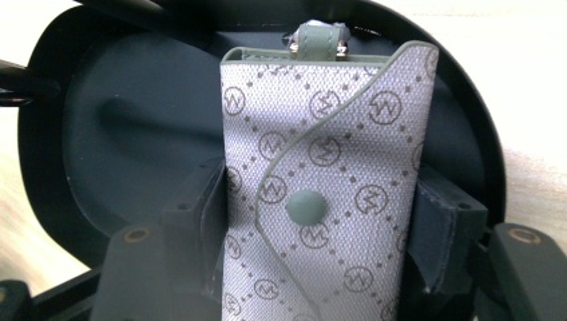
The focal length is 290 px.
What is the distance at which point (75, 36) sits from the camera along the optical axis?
203mm

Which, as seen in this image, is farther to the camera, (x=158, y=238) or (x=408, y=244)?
(x=408, y=244)

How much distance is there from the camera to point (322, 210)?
0.251 feet

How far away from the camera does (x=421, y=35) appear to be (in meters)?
0.089

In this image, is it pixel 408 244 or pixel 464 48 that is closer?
pixel 408 244

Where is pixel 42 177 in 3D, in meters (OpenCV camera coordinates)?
(-0.183, 0.013, 0.219)

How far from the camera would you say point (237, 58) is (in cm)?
8.0

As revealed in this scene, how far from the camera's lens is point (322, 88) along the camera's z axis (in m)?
0.070

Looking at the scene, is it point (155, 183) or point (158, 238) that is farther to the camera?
point (155, 183)

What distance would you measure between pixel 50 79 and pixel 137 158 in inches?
3.83

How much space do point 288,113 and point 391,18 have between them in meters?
0.053

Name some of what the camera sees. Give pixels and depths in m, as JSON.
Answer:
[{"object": "grey monogram key pouch", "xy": [321, 181], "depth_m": 0.075}]

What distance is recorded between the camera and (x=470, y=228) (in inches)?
2.60

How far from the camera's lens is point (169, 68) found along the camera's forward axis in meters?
0.176

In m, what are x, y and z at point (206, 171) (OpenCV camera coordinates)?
(-0.022, 0.003, 0.085)

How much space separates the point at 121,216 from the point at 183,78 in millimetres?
108

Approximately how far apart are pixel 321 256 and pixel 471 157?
6.7 cm

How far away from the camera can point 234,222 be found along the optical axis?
0.085 metres
